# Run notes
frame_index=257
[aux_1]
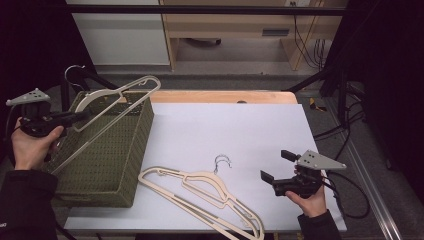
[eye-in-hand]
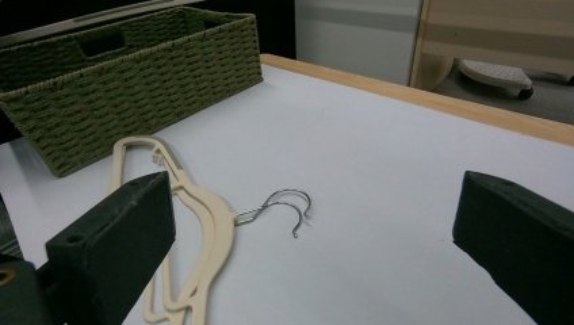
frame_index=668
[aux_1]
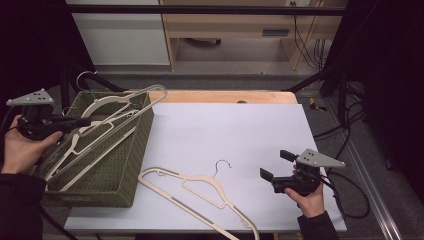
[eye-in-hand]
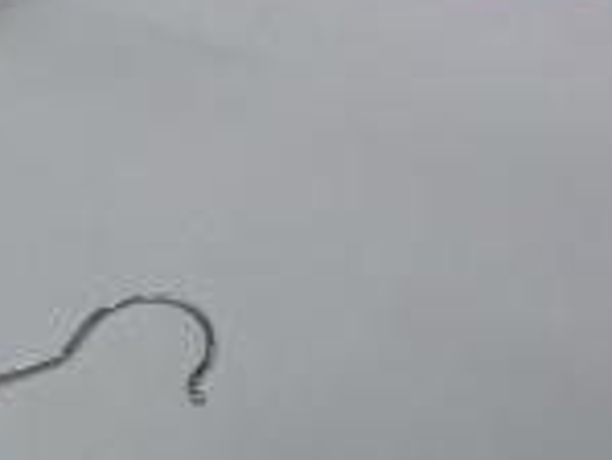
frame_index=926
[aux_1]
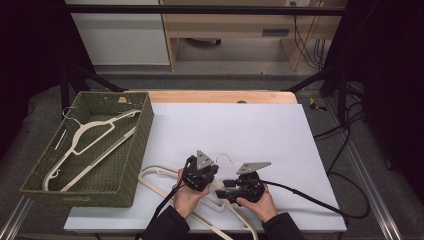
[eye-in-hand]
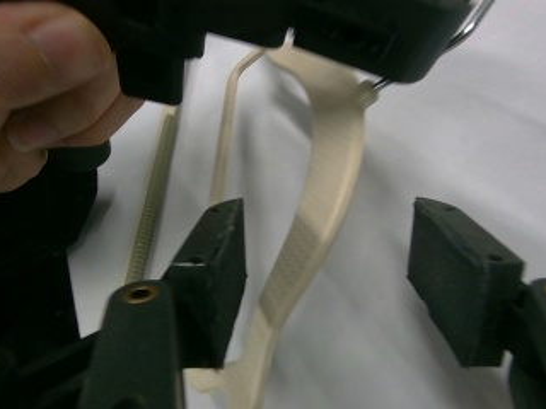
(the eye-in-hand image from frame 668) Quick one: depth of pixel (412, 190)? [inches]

Its depth is about 13.6 inches.

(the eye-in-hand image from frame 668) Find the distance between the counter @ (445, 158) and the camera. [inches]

That's 14.1 inches.

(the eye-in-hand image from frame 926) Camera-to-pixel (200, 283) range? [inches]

The depth is 2.8 inches.

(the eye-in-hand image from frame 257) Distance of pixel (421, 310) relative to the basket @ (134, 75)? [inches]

Roughly 16.9 inches in a straight line.

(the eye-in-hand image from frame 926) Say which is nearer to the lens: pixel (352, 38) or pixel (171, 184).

Pretty sure it's pixel (352, 38).

